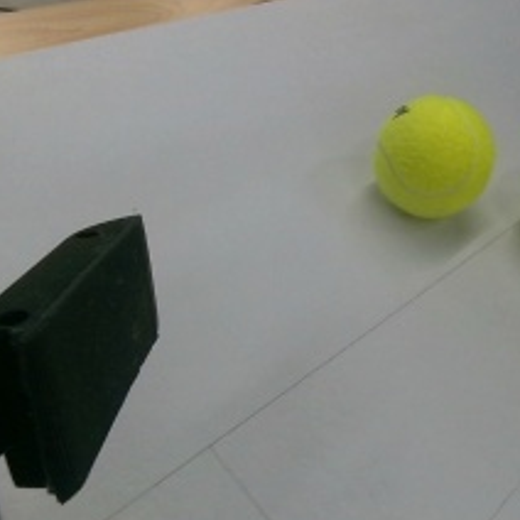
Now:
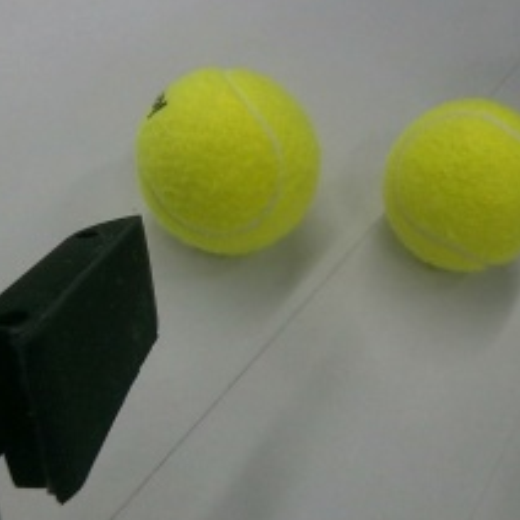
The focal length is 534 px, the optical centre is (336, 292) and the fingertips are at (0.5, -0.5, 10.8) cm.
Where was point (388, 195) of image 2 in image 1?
out of view
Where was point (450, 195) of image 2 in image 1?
out of view
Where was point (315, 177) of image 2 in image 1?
[490, 172]
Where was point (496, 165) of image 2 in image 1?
out of view
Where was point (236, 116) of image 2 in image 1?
[454, 120]
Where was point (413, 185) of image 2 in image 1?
out of view
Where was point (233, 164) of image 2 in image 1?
[449, 148]
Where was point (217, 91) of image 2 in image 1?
[443, 106]
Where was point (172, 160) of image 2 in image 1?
[411, 142]
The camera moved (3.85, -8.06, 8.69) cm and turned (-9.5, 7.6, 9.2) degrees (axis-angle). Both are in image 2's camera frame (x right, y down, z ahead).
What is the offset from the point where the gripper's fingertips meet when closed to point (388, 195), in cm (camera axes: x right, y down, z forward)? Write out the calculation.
In image 1: out of view, so can't triangulate
Depth by eye ≈ 20.7 cm
Right of the camera = (x - centre x) * depth / focal length = (388 - 336) * 20.7 / 534 = 2.0 cm
Down from the camera = (y - centre y) * depth / focal length = (195 - 292) * 20.7 / 534 = -3.8 cm
From the fingertips = (right, down, depth) - fingertips = (2.0, -3.8, 20.7) - (0.5, -0.5, 10.8) = (1.5, -3.3, 9.9) cm
Is that point where the fingertips would close? no
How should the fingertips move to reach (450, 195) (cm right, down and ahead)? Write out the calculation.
In image 1: out of view, so can't triangulate
Depth by eye ≈ 18.6 cm
Right of the camera = (x - centre x) * depth / focal length = (450 - 336) * 18.6 / 534 = 4.0 cm
Down from the camera = (y - centre y) * depth / focal length = (195 - 292) * 18.6 / 534 = -3.4 cm
From the fingertips = (right, down, depth) - fingertips = (4.0, -3.4, 18.6) - (0.5, -0.5, 10.8) = (3.5, -2.9, 7.8) cm
Is that point where the fingertips would close? no
